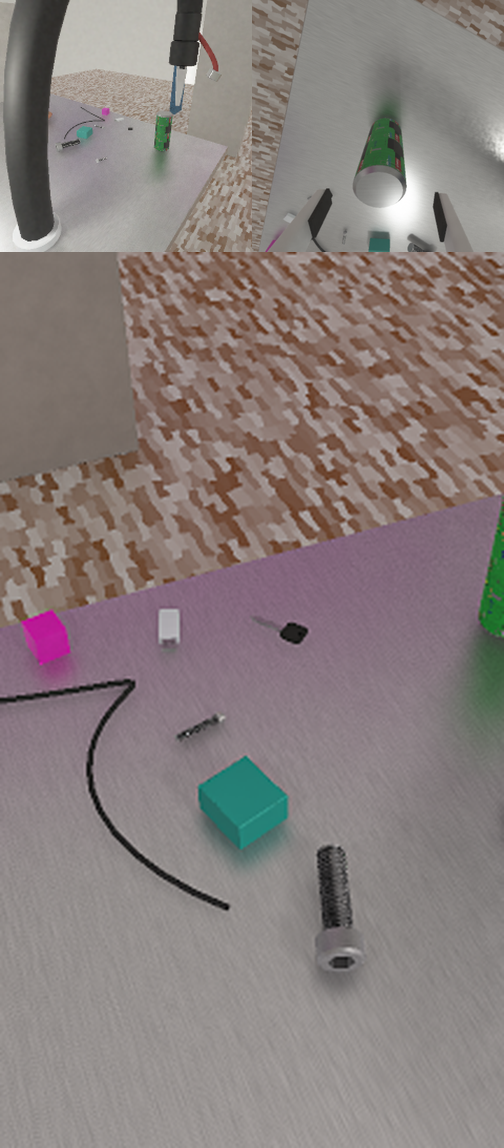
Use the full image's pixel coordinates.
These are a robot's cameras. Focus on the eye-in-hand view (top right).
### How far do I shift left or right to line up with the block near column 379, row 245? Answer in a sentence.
Measured sideways from the fingers, the position of the block near column 379, row 245 is 3.6 cm left.

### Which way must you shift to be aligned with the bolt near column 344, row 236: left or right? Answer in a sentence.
In the photo, the bolt near column 344, row 236 is found to the left of the gripper.

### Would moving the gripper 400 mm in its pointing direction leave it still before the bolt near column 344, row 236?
no

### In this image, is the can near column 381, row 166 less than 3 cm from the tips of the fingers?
no

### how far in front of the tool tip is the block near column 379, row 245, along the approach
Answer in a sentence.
To be level with the block near column 379, row 245, the gripper must still advance 16.1 cm.

